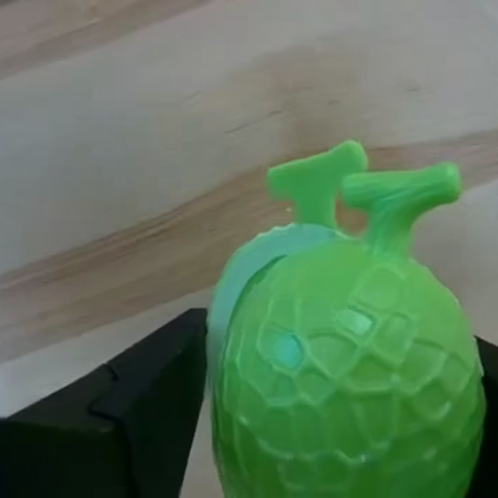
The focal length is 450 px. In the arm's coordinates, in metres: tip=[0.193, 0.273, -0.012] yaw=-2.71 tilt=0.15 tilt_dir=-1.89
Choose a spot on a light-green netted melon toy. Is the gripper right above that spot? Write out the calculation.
Light-green netted melon toy: at (346, 374)
Where the gripper would land: (314, 331)
Gap right in the picture ≈ -0.004 m
Gap up in the picture ≈ 0.013 m (measured parallel to the ground, though from here the point appears below the landing spot)
Picture right, in the arm's axes = (cos(yaw), sin(yaw)) = (cos(-2.71), sin(-2.71)) = (-0.908, -0.418)
Picture up, in the arm's axes = (-sin(yaw), cos(yaw)) = (0.418, -0.908)
Move = gap right * picture right + gap up * picture up = -0.004 * (-0.908, -0.418) + 0.013 * (0.418, -0.908) = (0.009, -0.010) m
Goal = tip + move = (0.193, 0.273) + (0.009, -0.010) = (0.202, 0.263) m
Distance to move = sqrt(0.009^2 + (-0.010)^2) = 0.013 m
Lined up (within 0.02 m)? 0.013 < 0.02, so yes
